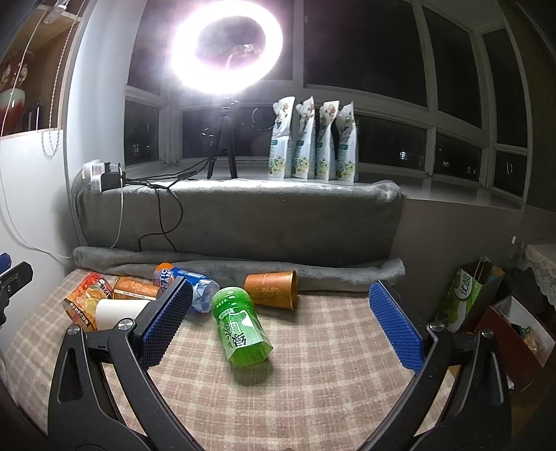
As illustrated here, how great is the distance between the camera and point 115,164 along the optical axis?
59.8cm

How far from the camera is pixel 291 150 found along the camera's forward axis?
53.6cm

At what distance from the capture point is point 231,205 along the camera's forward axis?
39.6 centimetres

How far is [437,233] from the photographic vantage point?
16.43 inches

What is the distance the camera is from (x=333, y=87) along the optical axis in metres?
0.979

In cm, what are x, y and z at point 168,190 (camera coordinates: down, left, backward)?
(-5.8, 22.3, -38.7)

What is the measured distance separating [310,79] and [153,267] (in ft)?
3.690

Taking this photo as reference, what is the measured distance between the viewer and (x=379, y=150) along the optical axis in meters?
1.104

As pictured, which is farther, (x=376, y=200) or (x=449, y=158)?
(x=449, y=158)

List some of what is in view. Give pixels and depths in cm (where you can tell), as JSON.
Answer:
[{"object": "grey blanket roll", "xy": [243, 269], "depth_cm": 39.4}, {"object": "green bottle", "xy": [240, 330], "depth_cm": 23.9}, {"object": "box", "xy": [489, 314]}, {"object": "orange cup", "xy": [272, 290], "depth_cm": 32.9}]

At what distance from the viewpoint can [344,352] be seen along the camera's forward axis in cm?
25.6

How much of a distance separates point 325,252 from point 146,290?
0.348 m

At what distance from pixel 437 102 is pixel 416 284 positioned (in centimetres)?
123.6

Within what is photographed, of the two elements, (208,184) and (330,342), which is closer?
(330,342)

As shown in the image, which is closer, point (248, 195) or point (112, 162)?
point (248, 195)

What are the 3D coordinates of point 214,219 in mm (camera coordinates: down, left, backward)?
(1, 125, -403)

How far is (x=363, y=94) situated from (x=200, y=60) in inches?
37.45

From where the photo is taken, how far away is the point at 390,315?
8.4cm
